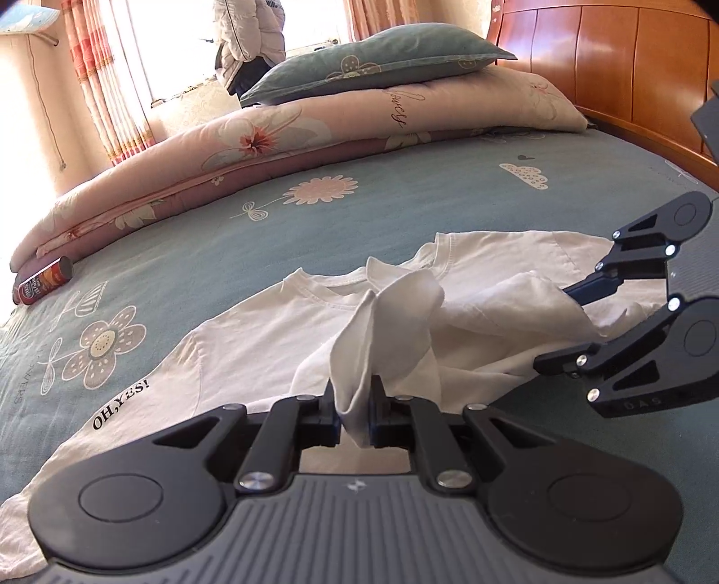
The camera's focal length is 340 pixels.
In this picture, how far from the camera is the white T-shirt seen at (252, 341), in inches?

Approx. 12.9 inches

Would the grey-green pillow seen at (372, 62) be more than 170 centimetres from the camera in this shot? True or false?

False

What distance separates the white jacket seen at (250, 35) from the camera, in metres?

Approx. 0.994 metres

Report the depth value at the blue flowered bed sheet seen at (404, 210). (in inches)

Approx. 19.1 inches

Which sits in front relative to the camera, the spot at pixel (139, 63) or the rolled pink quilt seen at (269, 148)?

The rolled pink quilt seen at (269, 148)

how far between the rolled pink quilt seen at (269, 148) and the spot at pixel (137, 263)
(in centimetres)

Approx. 38.1 centimetres

